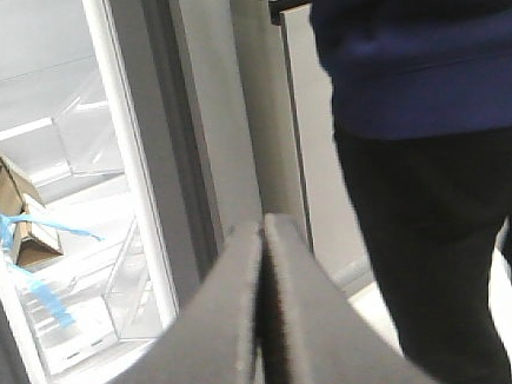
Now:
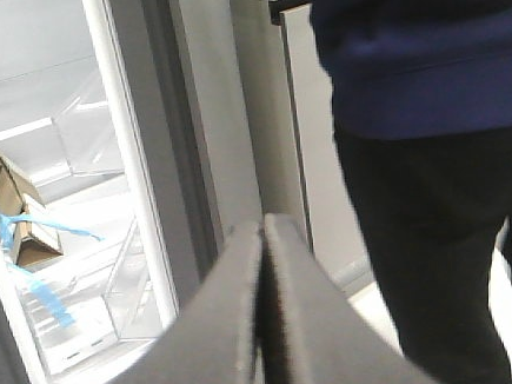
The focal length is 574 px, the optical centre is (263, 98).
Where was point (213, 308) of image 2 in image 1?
on the gripper
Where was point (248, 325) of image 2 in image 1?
on the gripper
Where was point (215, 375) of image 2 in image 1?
on the gripper
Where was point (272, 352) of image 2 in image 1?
on the gripper
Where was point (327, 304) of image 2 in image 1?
on the gripper
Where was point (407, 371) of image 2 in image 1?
on the gripper
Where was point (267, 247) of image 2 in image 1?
on the gripper
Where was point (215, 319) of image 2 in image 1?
on the gripper
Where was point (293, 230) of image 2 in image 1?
on the gripper
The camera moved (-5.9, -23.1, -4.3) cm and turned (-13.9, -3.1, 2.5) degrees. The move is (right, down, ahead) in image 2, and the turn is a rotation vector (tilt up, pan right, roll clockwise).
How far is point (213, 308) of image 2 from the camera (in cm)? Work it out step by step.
Match in image 1: it moves with the camera, so can't triangulate
Estimated depth: about 8.1 cm
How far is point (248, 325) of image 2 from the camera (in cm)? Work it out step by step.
Match in image 1: it moves with the camera, so can't triangulate
Estimated depth: about 7.7 cm
